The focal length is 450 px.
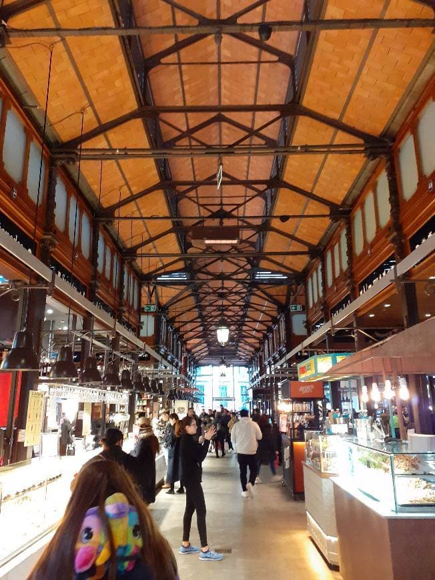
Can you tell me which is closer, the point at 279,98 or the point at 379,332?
the point at 279,98

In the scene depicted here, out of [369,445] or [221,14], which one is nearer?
[369,445]

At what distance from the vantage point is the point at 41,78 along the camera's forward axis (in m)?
6.29

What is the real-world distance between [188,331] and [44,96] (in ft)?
60.5

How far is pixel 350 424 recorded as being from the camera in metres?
9.75

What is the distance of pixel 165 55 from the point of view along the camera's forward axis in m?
7.56

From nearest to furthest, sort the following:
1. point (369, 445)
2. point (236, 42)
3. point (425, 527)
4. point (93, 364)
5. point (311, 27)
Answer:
point (425, 527) → point (369, 445) → point (311, 27) → point (93, 364) → point (236, 42)

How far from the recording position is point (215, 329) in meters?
27.5

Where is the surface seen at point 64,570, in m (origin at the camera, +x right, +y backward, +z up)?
(-0.46, -1.34, -0.84)

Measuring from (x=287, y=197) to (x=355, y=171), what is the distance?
7.26ft

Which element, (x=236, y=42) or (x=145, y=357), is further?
(x=145, y=357)

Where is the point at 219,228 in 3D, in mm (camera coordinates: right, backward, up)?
(35, -9469, 1306)

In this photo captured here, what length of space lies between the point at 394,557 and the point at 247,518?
4.17 metres

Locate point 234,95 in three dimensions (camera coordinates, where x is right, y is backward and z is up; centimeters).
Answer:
(35, -914, 399)

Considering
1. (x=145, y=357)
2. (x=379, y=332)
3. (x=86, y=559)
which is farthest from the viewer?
(x=145, y=357)

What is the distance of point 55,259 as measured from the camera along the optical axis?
26.8 feet

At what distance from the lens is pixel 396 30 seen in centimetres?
599

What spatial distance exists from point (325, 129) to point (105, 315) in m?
5.65

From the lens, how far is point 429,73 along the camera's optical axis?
6.36 metres

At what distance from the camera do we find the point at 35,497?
383 centimetres

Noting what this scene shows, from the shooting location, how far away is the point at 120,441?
15.3ft

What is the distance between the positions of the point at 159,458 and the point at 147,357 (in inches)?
283

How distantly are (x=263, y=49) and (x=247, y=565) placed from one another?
7.58 m
